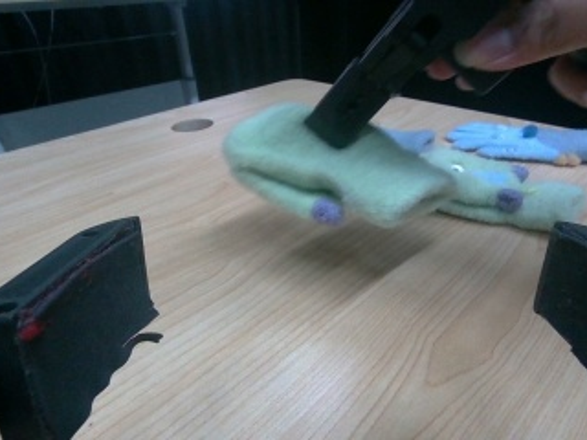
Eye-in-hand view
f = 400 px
(1) what is distance between the green glove located at (332, 173) and the spot at pixel (386, 261)
A rough figure will do.
Solution: 7 cm
(2) Need the closer of the green glove located at (332, 173) and the spot at pixel (28, 202) to the camera.
Solution: the green glove located at (332, 173)
(3) Say the depth of the spot at pixel (171, 198). A rough figure will do.
Solution: 32 cm
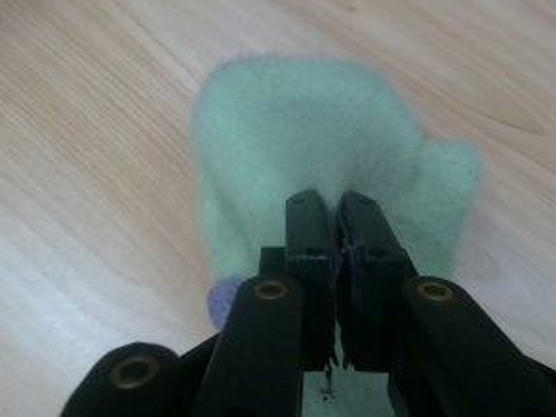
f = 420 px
(4) what is distance between the spot at pixel (469, 376) and the spot at pixel (419, 40)
A rough figure will do.
Solution: 17 cm
(5) Need the closer of the spot at pixel (419, 40) and the spot at pixel (469, 376) to the camera.
Solution: the spot at pixel (469, 376)
(6) Say the depth of the spot at pixel (153, 408). A rough figure will do.
Solution: 5 cm
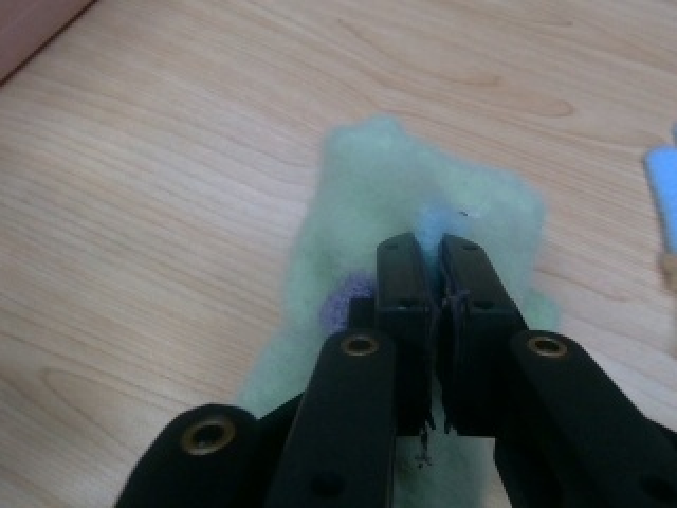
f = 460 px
(7) what is distance between the spot at pixel (263, 174) and the spot at pixel (13, 310)
A rough figure will do.
Solution: 12 cm
(8) Need the closer of the spot at pixel (604, 352) and the spot at pixel (142, 128) to the camera.
Solution: the spot at pixel (604, 352)
(9) Say the depth of the spot at pixel (267, 396). A rough figure will do.
Solution: 17 cm
